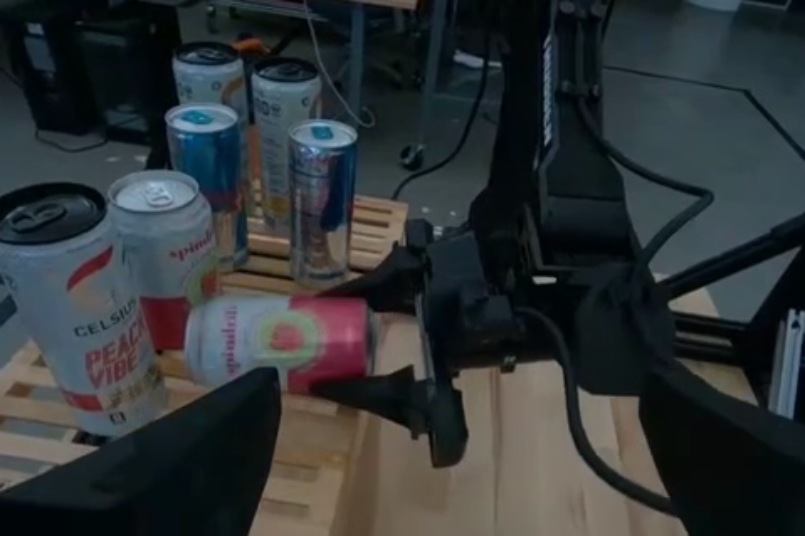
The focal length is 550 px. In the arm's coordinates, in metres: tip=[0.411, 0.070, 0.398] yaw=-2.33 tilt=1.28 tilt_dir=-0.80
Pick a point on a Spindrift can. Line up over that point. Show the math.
Spindrift can: pixel (167, 251)
Where the gripper would land: below the image
Error right in the image ≈ -0.167 m
Error up in the image ≈ 0.227 m
Image right, in the arm's axes = (cos(yaw), sin(yaw)) = (cos(-2.33), sin(-2.33)) = (-0.688, -0.725)
Image up, in the arm's axes = (-sin(yaw), cos(yaw)) = (0.725, -0.688)
Move = error right · image right + error up · image up = -0.167 · (-0.688, -0.725) + 0.227 · (0.725, -0.688) = (0.279, -0.035) m
Target = tip + move = (0.411, 0.070) + (0.279, -0.035) = (0.690, 0.035) m
Length of the move = √(0.279² + (-0.035)²) = 0.281 m
Already lined up (within 0.02 m)? 0.281 ≥ 0.02, so no
